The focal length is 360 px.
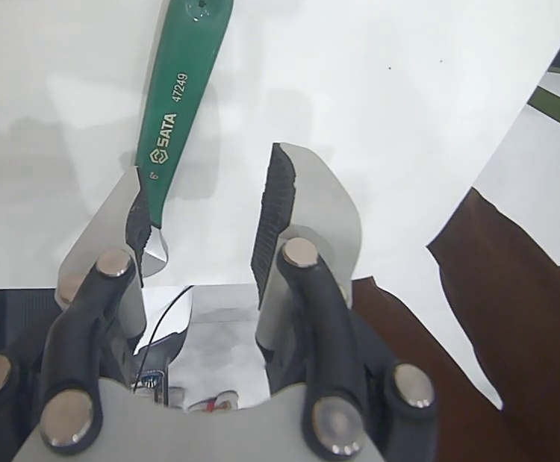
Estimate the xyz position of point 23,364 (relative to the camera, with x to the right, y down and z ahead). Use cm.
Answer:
(-5.3, 2.8, 6.9)

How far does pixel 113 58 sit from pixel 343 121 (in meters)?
0.10

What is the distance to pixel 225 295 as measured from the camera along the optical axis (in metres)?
1.25

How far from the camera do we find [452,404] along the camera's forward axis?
1.580 ft

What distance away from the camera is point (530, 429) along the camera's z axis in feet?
1.39

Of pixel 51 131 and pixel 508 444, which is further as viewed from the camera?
pixel 508 444

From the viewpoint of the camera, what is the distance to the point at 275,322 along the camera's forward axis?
0.09m

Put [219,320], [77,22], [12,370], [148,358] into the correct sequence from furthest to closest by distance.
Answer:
[219,320] > [148,358] > [77,22] > [12,370]

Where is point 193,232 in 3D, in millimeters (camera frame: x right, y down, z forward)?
(-46, 1, 184)

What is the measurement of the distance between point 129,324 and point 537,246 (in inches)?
23.07

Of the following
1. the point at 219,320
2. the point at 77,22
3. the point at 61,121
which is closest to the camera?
the point at 77,22

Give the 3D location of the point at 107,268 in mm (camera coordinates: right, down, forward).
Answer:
(-41, 9, 81)

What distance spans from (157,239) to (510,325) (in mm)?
462

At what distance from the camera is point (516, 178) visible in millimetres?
1243

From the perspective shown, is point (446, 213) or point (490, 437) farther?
point (490, 437)

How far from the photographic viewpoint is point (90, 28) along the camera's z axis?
10.1cm

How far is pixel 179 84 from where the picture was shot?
0.12m

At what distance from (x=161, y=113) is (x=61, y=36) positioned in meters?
0.04

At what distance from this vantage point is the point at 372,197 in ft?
0.65

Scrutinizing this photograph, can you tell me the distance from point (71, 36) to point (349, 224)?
108 millimetres

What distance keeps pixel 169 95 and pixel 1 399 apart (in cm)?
9.9

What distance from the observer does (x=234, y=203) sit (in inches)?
6.96

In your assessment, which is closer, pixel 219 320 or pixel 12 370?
pixel 12 370
